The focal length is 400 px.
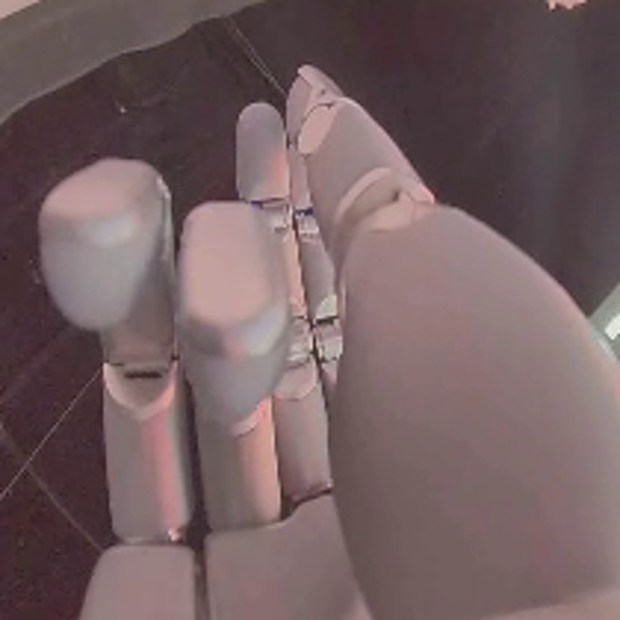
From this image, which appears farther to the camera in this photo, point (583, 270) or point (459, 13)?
point (583, 270)

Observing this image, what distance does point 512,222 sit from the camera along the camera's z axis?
0.978 meters

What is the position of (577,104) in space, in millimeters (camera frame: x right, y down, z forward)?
(652, -406, 779)

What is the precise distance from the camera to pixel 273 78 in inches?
33.74

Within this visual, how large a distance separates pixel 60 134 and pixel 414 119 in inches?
29.54

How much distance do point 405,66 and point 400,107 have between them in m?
0.082

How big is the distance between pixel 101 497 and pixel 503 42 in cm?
113.2

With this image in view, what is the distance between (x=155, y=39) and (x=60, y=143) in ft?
1.455

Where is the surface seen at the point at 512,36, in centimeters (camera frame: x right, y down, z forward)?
(44.0, -49.6, 72.8)

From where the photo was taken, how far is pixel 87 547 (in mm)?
681

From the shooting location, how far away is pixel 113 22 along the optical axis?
257 millimetres

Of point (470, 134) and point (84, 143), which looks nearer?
point (84, 143)

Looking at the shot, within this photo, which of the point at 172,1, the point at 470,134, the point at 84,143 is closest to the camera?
the point at 172,1

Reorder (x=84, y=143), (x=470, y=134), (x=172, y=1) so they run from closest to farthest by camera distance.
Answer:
(x=172, y=1)
(x=84, y=143)
(x=470, y=134)

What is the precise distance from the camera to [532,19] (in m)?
0.697

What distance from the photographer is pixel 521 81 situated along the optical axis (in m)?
0.779

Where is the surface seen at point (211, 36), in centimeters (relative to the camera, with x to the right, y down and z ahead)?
(-24.4, -47.7, 81.3)

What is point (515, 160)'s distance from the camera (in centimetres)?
88.7

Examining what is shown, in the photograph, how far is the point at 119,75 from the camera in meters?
0.696

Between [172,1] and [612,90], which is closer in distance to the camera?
[172,1]

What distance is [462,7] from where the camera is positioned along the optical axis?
0.715 meters

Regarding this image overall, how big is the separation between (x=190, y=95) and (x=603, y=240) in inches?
46.00

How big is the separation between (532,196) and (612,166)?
0.827 ft
